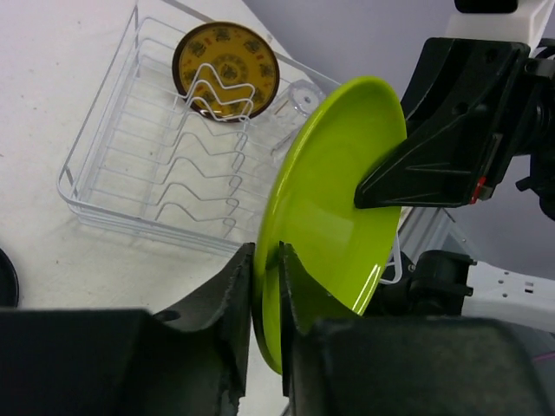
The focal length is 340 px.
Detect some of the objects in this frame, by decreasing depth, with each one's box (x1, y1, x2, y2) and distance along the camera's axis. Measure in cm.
brown patterned plate: [173, 22, 279, 121], 45.8 cm
white wire dish rack: [58, 0, 339, 256], 45.0 cm
black round object: [0, 250, 19, 307], 31.9 cm

